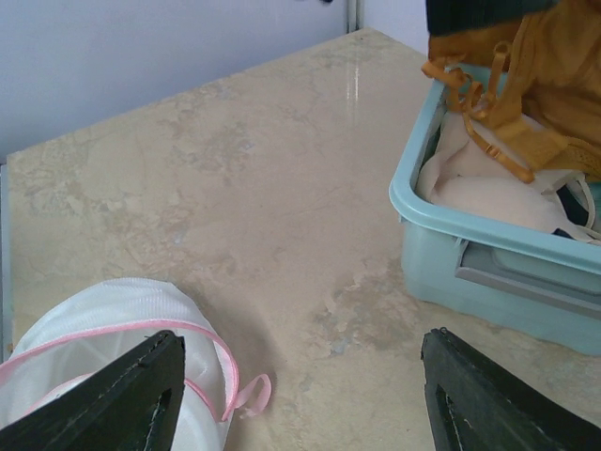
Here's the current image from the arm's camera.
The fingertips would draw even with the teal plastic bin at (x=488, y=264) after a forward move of 12.9 cm.
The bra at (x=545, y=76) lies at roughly 31.6 cm from the camera.
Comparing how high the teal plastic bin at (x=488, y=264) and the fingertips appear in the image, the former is higher.
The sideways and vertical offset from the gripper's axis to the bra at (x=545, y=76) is 20.8 cm right and 4.8 cm up.
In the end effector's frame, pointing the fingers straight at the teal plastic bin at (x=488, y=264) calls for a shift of 11.8 cm right and 5.4 cm down.
